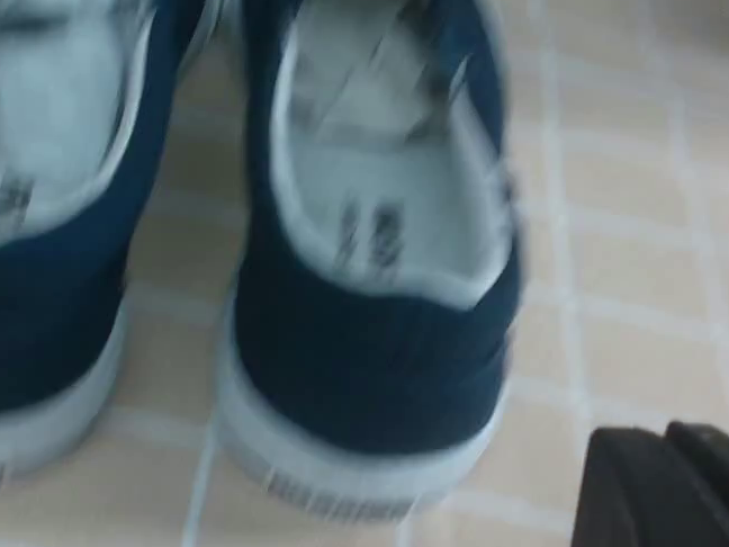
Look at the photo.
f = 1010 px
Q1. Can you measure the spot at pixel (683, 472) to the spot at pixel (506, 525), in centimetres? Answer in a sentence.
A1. Taking depth into account, the spot at pixel (683, 472) and the spot at pixel (506, 525) are 14.7 centimetres apart.

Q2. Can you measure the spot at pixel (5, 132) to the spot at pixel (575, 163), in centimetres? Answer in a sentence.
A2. Taking depth into account, the spot at pixel (5, 132) and the spot at pixel (575, 163) are 19.2 centimetres apart.

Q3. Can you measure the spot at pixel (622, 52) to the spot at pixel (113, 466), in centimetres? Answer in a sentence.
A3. Taking depth into account, the spot at pixel (622, 52) and the spot at pixel (113, 466) are 27.7 centimetres apart.

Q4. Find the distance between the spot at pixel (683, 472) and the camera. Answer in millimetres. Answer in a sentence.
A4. The spot at pixel (683, 472) lies at roughly 107 millimetres from the camera.

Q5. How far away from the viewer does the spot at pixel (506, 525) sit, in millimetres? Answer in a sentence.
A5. The spot at pixel (506, 525) has a depth from the camera of 249 millimetres.

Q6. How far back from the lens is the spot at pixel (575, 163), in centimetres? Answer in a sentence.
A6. The distance between the lens and the spot at pixel (575, 163) is 35.5 centimetres.

